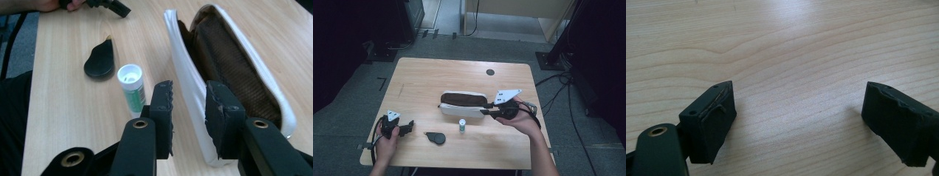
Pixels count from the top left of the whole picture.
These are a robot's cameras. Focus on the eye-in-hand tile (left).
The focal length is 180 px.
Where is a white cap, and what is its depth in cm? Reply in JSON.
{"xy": [129, 74], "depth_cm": 19.0}
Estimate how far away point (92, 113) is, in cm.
26.3
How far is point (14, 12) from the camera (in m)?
0.364
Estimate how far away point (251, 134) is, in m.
0.065
